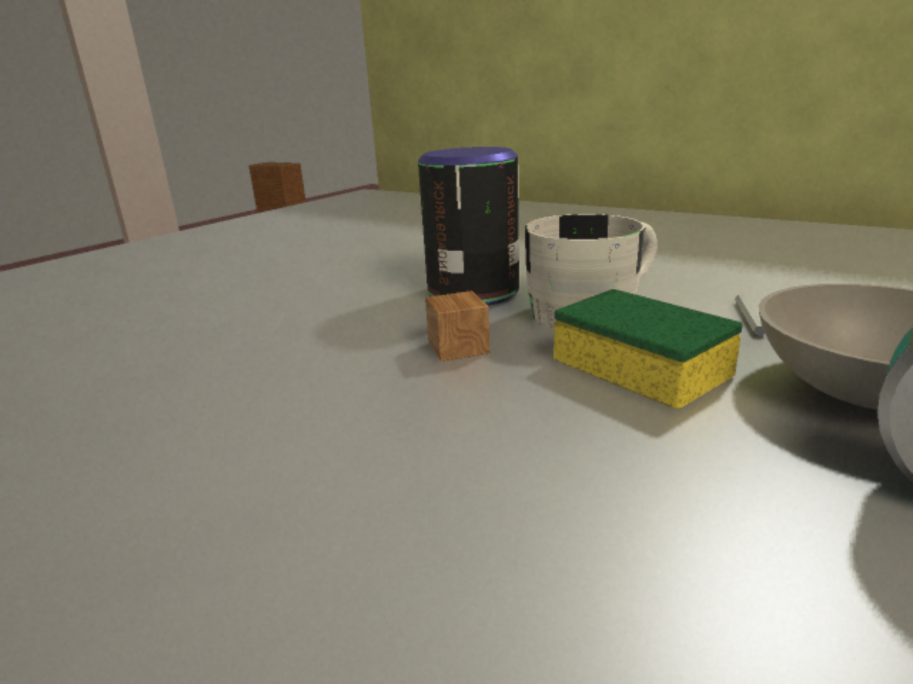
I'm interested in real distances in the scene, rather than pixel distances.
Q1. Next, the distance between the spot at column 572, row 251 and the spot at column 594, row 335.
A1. 3 inches.

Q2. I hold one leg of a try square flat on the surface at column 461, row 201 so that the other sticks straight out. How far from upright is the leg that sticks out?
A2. 90°.

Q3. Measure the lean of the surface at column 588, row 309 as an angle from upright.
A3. 90°.

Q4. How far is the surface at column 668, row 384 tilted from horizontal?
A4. 90°.

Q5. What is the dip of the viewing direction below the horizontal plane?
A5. 23°.

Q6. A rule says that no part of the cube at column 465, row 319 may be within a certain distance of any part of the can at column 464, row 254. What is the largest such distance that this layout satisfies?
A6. 2 inches.

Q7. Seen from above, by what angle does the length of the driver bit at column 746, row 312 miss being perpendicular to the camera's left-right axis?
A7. 14°.

